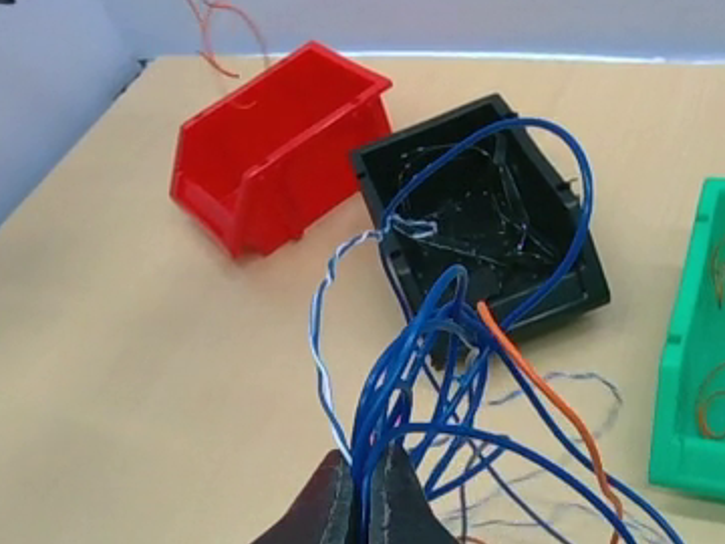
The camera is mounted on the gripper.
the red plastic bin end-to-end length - 18.6 centimeters
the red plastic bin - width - 13.3 centimeters
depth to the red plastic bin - 69.3 centimeters
